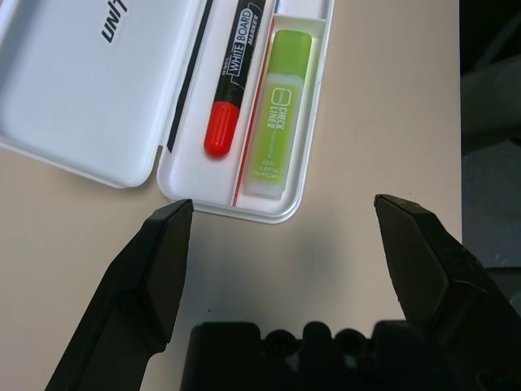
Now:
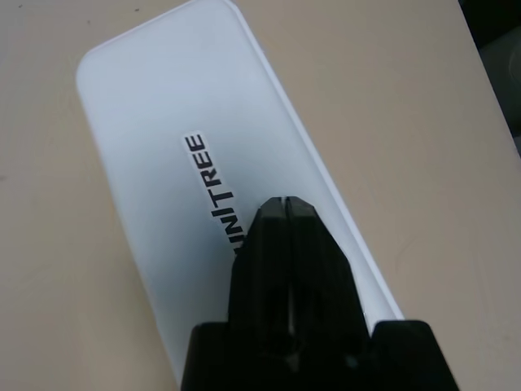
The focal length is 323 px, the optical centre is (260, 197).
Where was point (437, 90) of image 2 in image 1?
[421, 38]
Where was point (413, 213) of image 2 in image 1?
[376, 108]
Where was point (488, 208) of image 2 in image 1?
[426, 120]
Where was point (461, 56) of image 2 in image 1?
[446, 22]
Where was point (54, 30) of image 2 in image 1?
out of view
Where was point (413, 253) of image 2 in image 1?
[366, 132]
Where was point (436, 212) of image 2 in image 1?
[391, 112]
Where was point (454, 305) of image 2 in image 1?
[381, 170]
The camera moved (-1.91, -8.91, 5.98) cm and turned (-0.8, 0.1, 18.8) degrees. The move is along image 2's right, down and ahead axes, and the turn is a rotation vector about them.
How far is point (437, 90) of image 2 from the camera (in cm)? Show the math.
Match in image 1: (421, 38)
Lens distortion: small
Without the rotation = (421, 38) rotated by (0.8, -0.1, -18.8) degrees = (361, -11)
Parallax in y = -11 − 90 = -101 px
Pixels from centre = -11 − 197 = -208 px
Depth = (focal length × move down − pixels from centre × move ahead) ÷ parallax = (323 × (-8.91) − (-208) × 5.98) ÷ (-101) = (-2877.93 − (-1243.84)) ÷ (-101) = -1634.09 ÷ (-101) = 16.2 cm
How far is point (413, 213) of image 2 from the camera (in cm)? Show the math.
Match in image 1: (376, 108)
Lens distortion: small
Without the rotation = (376, 108) rotated by (0.8, -0.1, -18.8) degrees = (340, 71)
Parallax in y = 71 − 213 = -142 px
Pixels from centre = 71 − 197 = -126 px
Depth = (focal length × move down − pixels from centre × move ahead) ÷ parallax = (323 × (-8.91) − (-126) × 5.98) ÷ (-142) = (-2877.93 − (-753.48)) ÷ (-142) = -2124.45 ÷ (-142) = 15.0 cm
